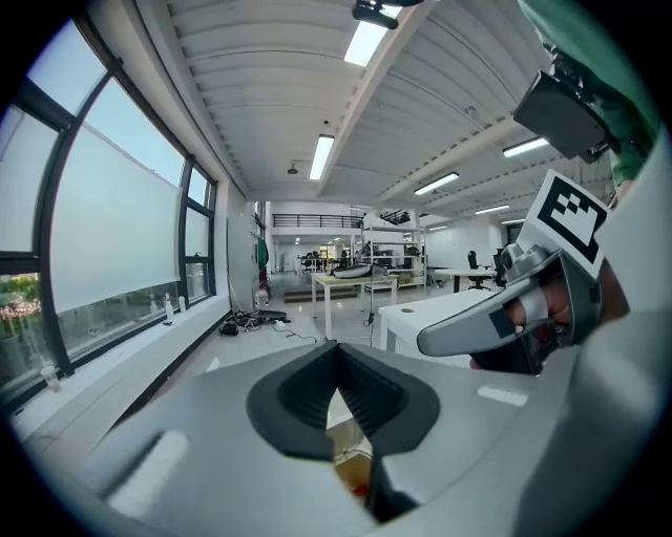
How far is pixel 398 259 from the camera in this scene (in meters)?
4.622

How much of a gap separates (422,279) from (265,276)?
192.36 inches

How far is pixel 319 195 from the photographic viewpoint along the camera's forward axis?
4.034 m

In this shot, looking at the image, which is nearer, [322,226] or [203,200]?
[203,200]

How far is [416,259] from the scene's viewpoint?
14.799ft

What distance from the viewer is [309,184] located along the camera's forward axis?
3.724 m

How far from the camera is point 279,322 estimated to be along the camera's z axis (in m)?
2.300

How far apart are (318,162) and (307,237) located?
9.564 feet

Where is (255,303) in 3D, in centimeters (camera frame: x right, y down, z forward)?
(-145.6, 69.5, 275.6)

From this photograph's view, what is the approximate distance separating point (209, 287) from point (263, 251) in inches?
73.69

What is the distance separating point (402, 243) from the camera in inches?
176.47

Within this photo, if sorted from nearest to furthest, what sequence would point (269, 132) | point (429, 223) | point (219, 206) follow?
point (269, 132) < point (219, 206) < point (429, 223)

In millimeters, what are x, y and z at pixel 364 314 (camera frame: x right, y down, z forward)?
(551, 844, 2713)

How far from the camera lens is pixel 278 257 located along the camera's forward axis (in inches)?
192.77

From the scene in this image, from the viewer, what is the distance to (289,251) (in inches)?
193.62

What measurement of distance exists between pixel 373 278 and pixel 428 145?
8.121ft

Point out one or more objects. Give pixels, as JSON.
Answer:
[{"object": "bin", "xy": [354, 465]}]
